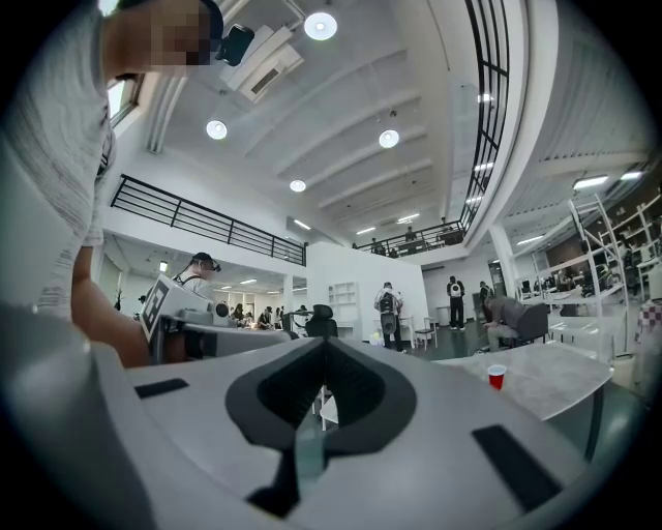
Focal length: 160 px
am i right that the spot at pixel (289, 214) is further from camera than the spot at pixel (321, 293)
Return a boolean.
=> true
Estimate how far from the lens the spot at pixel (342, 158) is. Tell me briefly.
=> The spot at pixel (342, 158) sits about 5.24 m away.
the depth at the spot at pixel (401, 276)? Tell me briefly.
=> Estimated at 4.15 m.
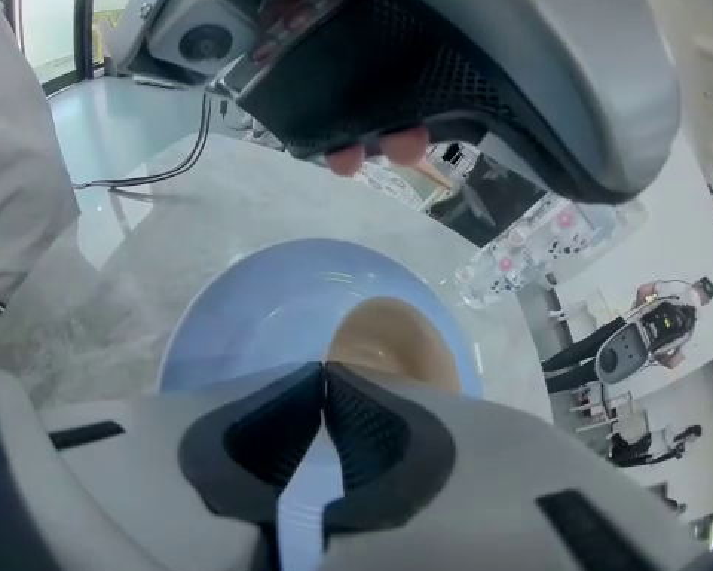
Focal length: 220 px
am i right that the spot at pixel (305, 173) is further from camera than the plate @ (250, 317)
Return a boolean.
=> true
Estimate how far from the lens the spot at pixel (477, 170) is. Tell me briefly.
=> The spot at pixel (477, 170) sits about 0.94 m away.
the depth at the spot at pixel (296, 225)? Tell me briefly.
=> Estimated at 0.24 m.
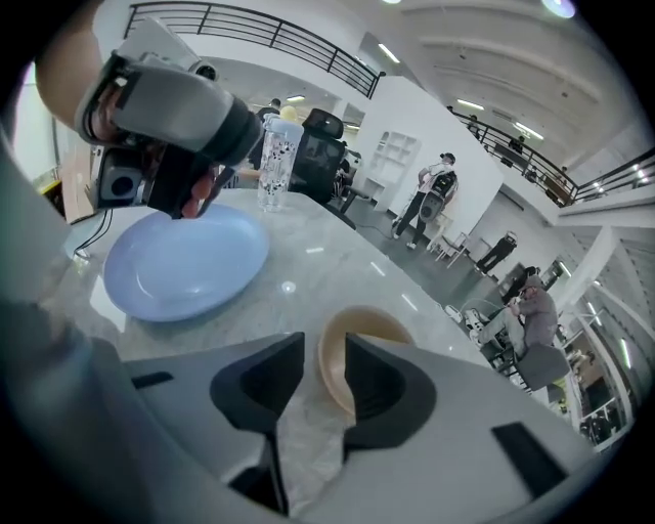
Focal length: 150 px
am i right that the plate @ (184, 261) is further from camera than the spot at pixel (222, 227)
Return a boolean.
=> false
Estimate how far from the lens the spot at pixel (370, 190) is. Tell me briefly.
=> The spot at pixel (370, 190) sits about 3.94 m away.
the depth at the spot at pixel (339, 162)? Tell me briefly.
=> Estimated at 1.24 m.
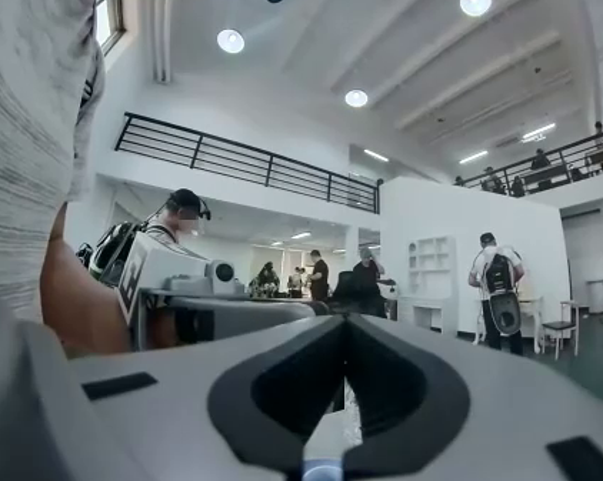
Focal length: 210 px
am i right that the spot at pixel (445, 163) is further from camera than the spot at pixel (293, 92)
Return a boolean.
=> true
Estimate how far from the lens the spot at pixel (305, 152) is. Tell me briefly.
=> The spot at pixel (305, 152) sits about 5.08 m away.
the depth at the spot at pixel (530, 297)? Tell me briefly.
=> Estimated at 2.12 m.
